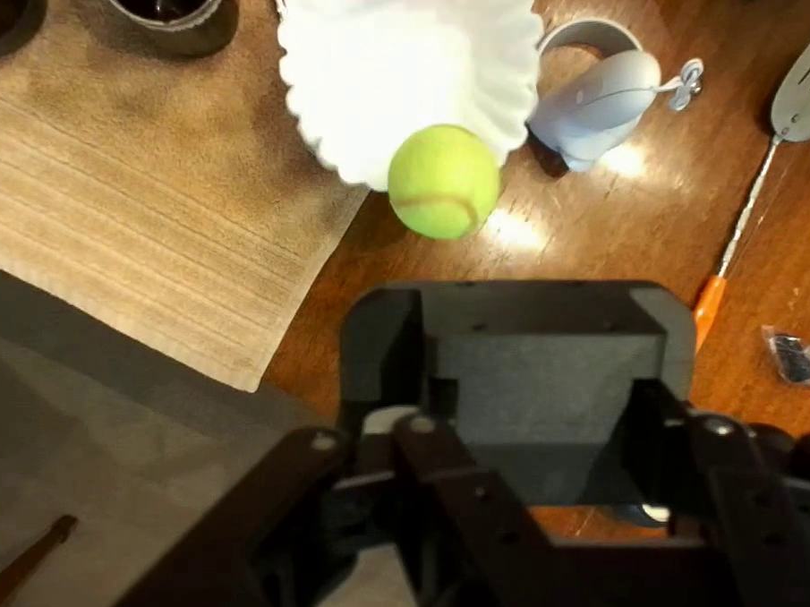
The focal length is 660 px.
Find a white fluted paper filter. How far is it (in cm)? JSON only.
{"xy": [396, 65], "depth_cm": 39.0}
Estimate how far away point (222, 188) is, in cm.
46.6
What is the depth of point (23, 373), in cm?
121.7
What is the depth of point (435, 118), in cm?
40.5
